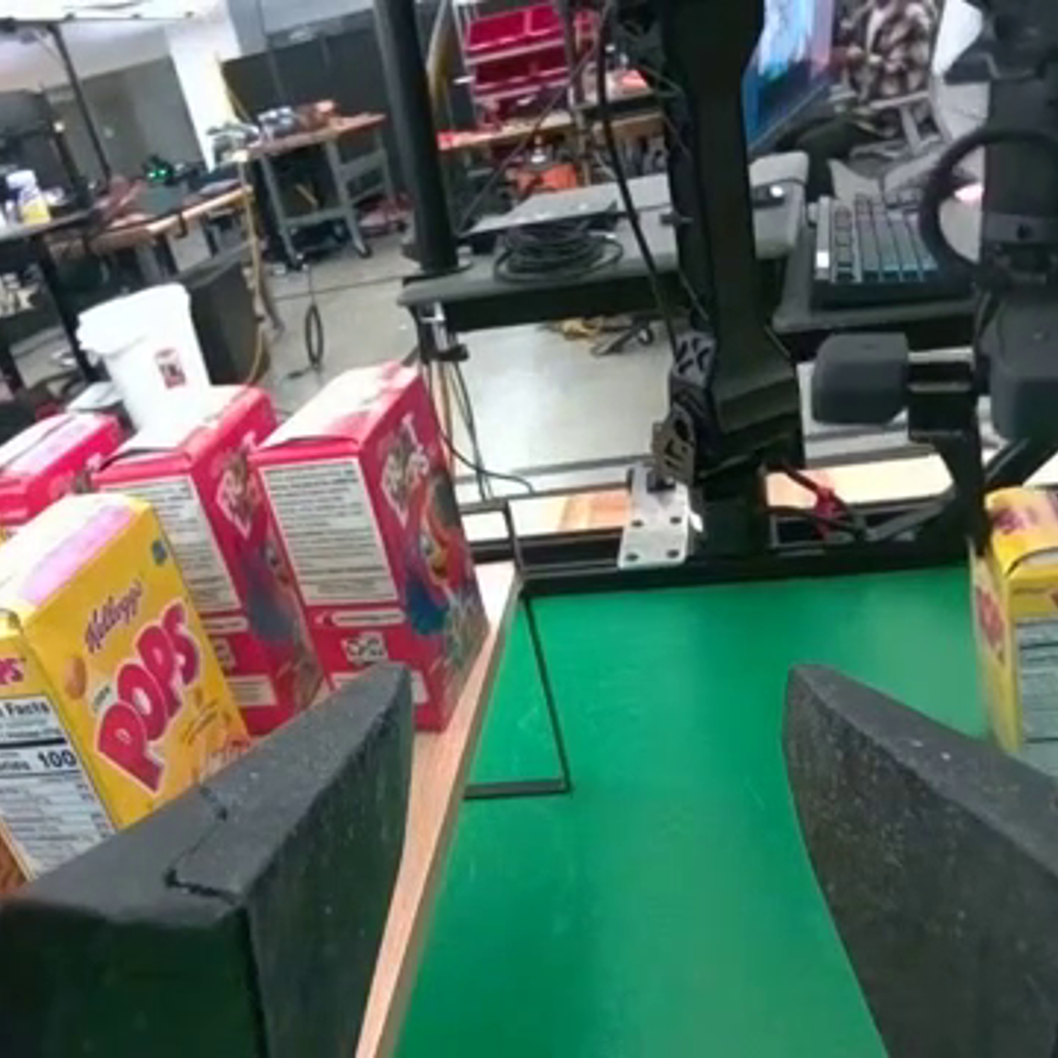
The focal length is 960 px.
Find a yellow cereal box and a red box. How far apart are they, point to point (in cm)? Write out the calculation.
Yellow cereal box: pixel (1038, 577), depth: about 39.6 cm
Red box: pixel (351, 459), depth: about 31.0 cm
Difference in the image plane: about 27.6 cm
Depth difference = 39.6 - 31.0 = 8.6 cm
Straight-line distance = sqrt(difference in the image plane^2 + depth difference^2) = sqrt(27.6^2 + 8.6^2) = 28.9 cm
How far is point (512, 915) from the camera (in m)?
0.46
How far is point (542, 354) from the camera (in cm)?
398.2
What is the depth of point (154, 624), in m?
0.29
